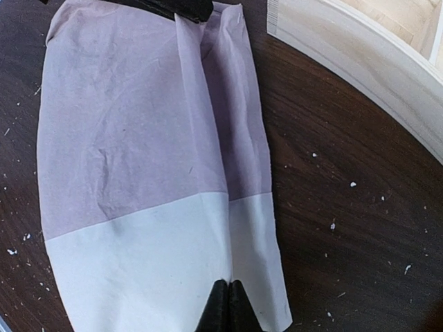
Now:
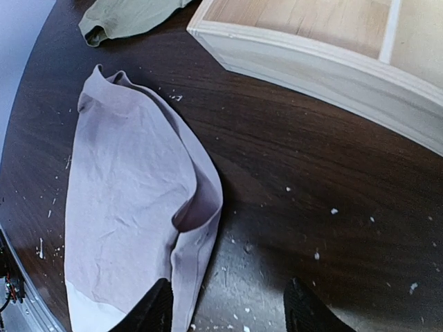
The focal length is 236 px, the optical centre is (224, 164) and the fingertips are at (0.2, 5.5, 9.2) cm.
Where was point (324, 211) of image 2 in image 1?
[344, 183]
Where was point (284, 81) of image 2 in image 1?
[327, 57]
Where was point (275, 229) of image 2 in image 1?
[295, 193]
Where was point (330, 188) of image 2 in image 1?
[352, 162]
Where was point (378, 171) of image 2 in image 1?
[390, 157]
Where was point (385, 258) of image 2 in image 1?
[389, 237]
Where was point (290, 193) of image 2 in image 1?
[315, 159]
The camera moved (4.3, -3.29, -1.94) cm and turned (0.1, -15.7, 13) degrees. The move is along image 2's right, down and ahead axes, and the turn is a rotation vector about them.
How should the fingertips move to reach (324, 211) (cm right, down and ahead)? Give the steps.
In image 1: (344, 183)
Lens distortion: large, but it mostly cancels out here
Without the rotation = (344, 183) rotated by (-0.1, 15.7, -13) degrees = (443, 146)
Disparity in x = 443 - 324 = 119 px
Pixels from centre = 443 - 224 = 219 px
Depth = (focal length × move right - pixels from centre × move ahead) / disparity = (236 × 4.3 - 219 × (-1.94)) / 119 = (1014.8 - (-424.86)) / 119 = 1439.66 / 119 = 12.1 cm
Right of the camera ≈ 5.5 cm
Down from the camera ≈ 2.6 cm
From the fingertips = (right, down, depth) - fingertips = (5.5, 2.6, 12.1) - (0.2, 5.5, 9.2) = (5.3, -2.9, 2.9) cm
Between the fingers? no
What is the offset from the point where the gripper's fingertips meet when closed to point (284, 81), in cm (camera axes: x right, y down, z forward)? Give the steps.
In image 1: (327, 57)
Lens distortion: too large to triangulate
Depth by eye ≈ 12.1 cm
Right of the camera ≈ 3.3 cm
Down from the camera ≈ -4.6 cm
From the fingertips = (right, down, depth) - fingertips = (3.3, -4.6, 12.1) - (0.2, 5.5, 9.2) = (3.1, -10.1, 2.9) cm
Between the fingers? no
